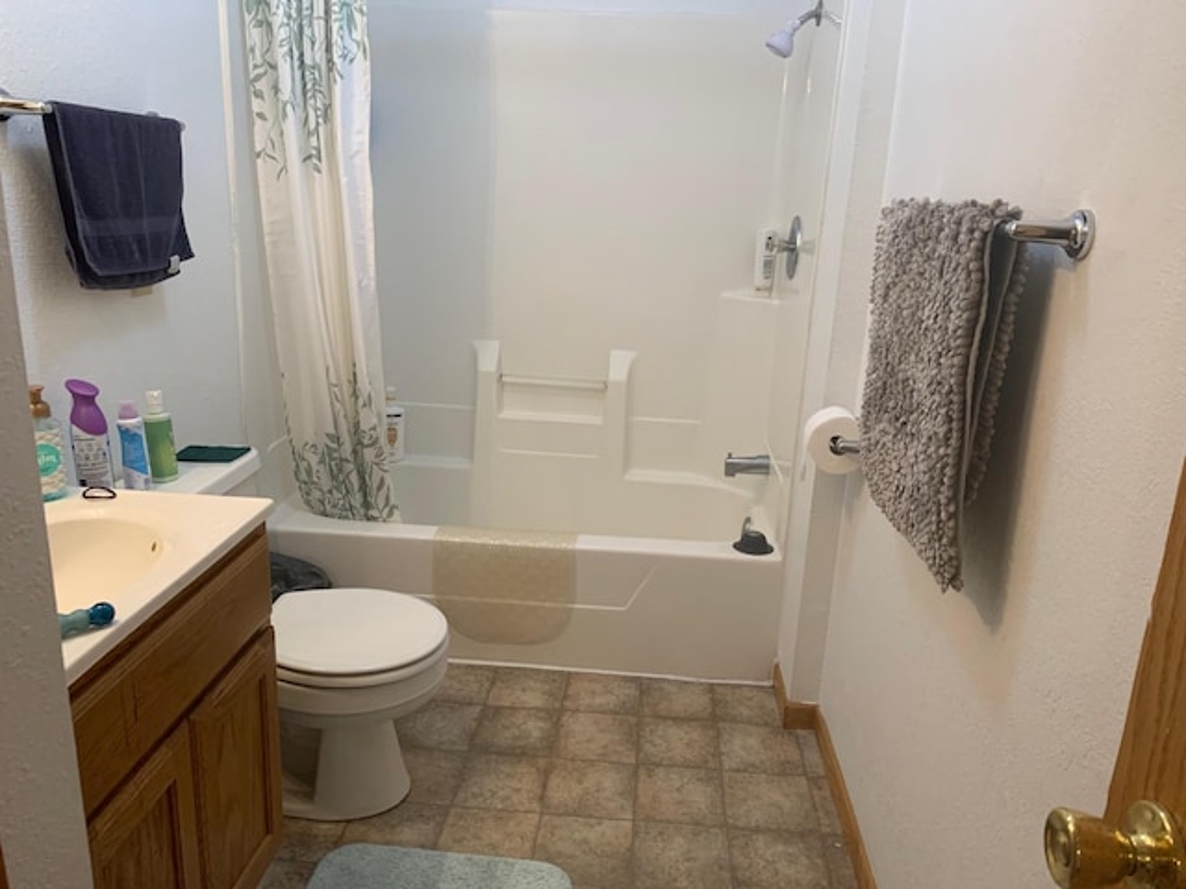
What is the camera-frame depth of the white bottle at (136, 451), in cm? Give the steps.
Opposite edges: (127, 401), (139, 490)
Real span parallel to the image plane ~ 17.7 cm
Span in the image = sqrt((139 - 127)**2 + (490 - 401)**2) = 90 px
Focal length ~ 890 px
Depth = focal length * real span / span in the image = 890 * 17.7 / 90 = 175.0 cm
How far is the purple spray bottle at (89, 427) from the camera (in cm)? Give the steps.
Opposite edges: (82, 379), (96, 488)
Real span parallel to the image plane ~ 20.4 cm
Span in the image = sqrt((96 - 82)**2 + (488 - 379)**2) = 110 px
Depth = focal length * real span / span in the image = 890 * 20.4 / 110 = 165.1 cm
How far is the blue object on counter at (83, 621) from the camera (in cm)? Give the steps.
Opposite edges: (59, 628), (115, 611)
Real span parallel to the image plane ~ 7.1 cm
Span in the image = sqrt((115 - 59)**2 + (628 - 611)**2) = 59 px
Depth = focal length * real span / span in the image = 890 * 7.1 / 59 = 107.1 cm
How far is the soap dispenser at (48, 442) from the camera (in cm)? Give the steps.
Opposite edges: (41, 385), (55, 499)
Real span parallel to the image plane ~ 20.0 cm
Span in the image = sqrt((55 - 41)**2 + (499 - 385)**2) = 115 px
Depth = focal length * real span / span in the image = 890 * 20.0 / 115 = 154.8 cm
